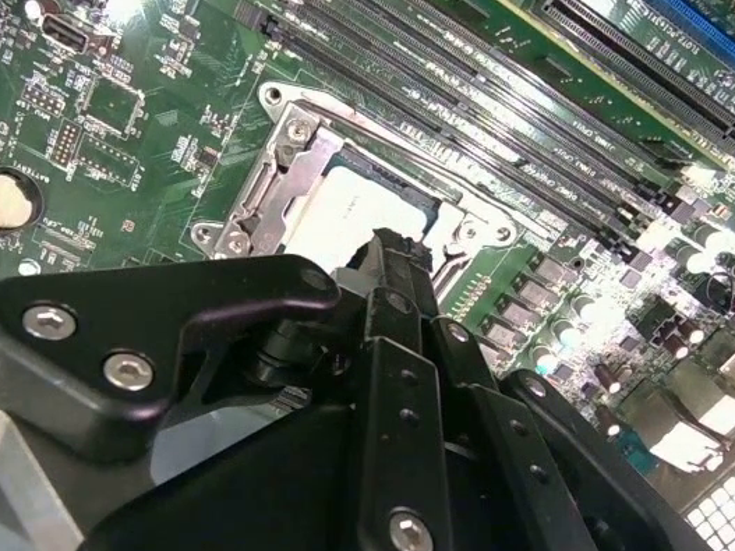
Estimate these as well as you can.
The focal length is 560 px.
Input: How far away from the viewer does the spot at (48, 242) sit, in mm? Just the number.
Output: 203
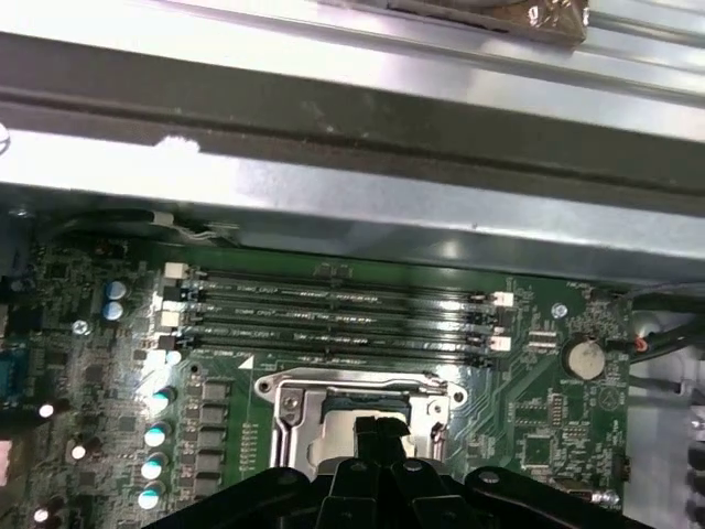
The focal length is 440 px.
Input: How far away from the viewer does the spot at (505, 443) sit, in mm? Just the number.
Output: 218
